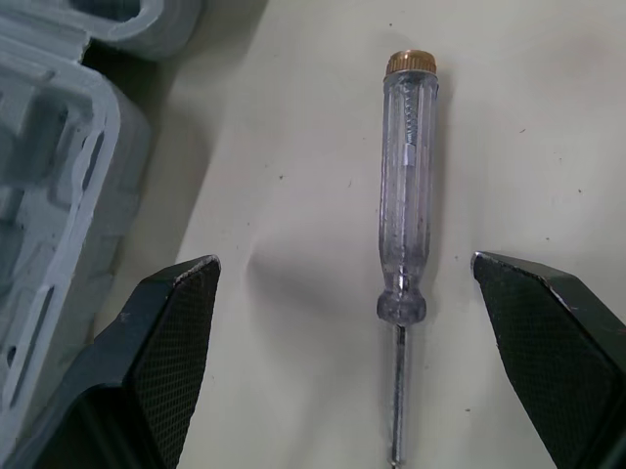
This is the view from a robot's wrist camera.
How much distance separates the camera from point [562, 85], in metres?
0.096
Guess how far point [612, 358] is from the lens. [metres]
0.057
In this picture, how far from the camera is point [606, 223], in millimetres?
94
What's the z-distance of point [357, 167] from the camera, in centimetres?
10.7
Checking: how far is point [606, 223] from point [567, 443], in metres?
0.057
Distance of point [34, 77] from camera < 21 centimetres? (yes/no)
yes
